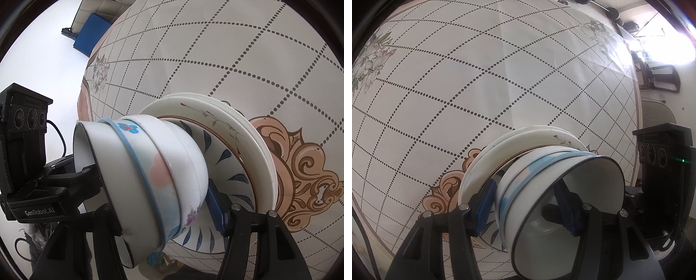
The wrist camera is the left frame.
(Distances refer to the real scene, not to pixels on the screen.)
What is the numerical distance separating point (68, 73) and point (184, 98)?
37.46 inches

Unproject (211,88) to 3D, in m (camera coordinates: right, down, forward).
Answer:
(0.043, -0.061, 0.126)

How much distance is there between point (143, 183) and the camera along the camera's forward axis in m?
0.063

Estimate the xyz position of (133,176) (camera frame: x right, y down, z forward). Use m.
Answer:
(-0.018, 0.015, 0.062)

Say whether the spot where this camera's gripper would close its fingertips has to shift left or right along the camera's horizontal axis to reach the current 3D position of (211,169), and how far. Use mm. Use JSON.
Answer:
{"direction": "right", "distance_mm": 36}

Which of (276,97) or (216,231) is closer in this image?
(276,97)

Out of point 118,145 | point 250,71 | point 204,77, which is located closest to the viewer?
point 118,145

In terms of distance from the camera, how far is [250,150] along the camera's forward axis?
7.9 cm

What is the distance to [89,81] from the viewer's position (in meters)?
0.398

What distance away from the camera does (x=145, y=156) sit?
0.226ft

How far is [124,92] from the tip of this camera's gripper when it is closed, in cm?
20.3

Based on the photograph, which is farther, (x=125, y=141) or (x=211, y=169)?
(x=211, y=169)

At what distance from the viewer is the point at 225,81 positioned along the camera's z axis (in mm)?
114

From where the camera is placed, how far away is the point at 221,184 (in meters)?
0.113

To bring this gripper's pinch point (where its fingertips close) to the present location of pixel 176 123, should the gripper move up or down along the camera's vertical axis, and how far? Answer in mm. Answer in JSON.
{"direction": "up", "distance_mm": 59}

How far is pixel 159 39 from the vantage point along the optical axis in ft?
0.488

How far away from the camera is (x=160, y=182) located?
0.222 ft

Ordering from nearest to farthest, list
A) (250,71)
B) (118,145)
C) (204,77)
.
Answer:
(118,145), (250,71), (204,77)

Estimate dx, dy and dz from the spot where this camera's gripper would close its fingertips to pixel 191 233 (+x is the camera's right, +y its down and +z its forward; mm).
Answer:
(30, 90, 32)

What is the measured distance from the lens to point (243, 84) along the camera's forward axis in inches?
4.01

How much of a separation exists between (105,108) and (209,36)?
31.3 cm

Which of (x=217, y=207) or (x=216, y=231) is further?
(x=216, y=231)

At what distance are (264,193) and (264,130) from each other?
58 millimetres

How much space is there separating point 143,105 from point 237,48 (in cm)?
16.3

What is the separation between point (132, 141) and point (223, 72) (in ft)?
0.365

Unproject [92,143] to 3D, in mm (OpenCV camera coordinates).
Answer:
(-41, -2, 61)
